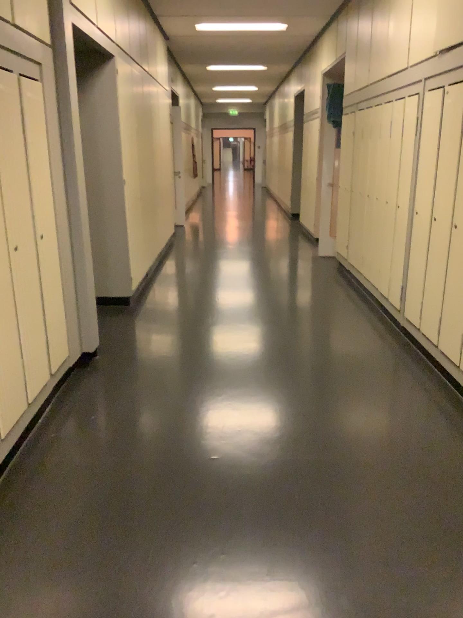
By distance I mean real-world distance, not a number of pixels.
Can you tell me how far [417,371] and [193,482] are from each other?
1.81m

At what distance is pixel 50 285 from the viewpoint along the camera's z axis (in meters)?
2.82

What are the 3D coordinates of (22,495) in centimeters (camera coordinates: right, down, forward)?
(-89, 82, 218)

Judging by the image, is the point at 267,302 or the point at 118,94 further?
the point at 267,302

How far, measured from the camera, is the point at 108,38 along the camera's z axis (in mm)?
3963

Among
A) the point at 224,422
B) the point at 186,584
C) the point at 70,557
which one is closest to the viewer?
the point at 186,584

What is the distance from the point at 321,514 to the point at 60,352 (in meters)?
1.71

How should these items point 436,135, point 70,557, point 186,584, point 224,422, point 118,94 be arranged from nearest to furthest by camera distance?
1. point 186,584
2. point 70,557
3. point 224,422
4. point 436,135
5. point 118,94

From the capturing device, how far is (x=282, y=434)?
8.71 ft

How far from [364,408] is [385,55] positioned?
2908 millimetres

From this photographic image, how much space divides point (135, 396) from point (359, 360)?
1.56 meters

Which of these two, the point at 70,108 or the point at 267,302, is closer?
the point at 70,108

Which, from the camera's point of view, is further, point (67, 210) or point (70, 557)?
point (67, 210)

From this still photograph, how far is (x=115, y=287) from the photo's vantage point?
15.5ft

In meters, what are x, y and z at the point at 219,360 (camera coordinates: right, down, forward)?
(-0.08, 0.40, 3.60)

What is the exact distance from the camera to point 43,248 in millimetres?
2725

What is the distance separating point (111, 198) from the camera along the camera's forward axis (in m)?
4.45

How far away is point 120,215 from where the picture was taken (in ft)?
14.8

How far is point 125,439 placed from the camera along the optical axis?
8.57 feet

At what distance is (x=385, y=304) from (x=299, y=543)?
9.75ft

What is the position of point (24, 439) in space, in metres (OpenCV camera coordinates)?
(-1.01, 0.67, 2.52)

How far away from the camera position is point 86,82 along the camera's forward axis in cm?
422

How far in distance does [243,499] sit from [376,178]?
339 centimetres
